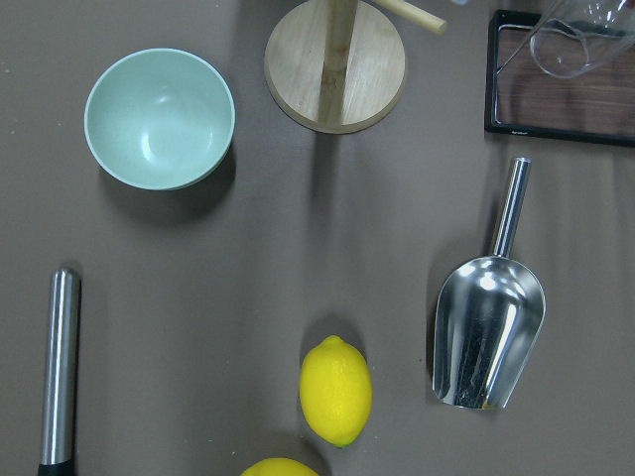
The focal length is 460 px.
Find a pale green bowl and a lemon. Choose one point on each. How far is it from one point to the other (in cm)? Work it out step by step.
Pale green bowl: pixel (160, 114), depth ≈ 46.4 cm
Lemon: pixel (335, 387), depth ≈ 37.9 cm
Offset across the image ≈ 30.4 cm
Depth offset = 46.4 - 37.9 = 8.5 cm
Straight-line distance = √(offset across the image² + depth offset²) = √(30.4² + 8.5²) = 31.6 cm
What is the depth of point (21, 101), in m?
0.469
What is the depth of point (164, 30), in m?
0.487
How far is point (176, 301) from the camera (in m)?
0.445
